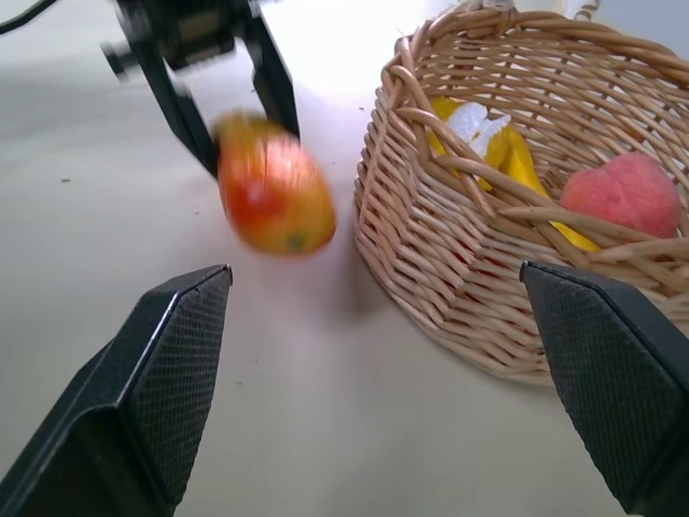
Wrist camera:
- proximity winner point <173, 355> vs point <131, 39>: Point <173, 355>
- proximity winner point <638, 487> vs point <209, 157>: Point <638, 487>
- proximity winner point <475, 237> vs point <447, 373>: Point <475, 237>
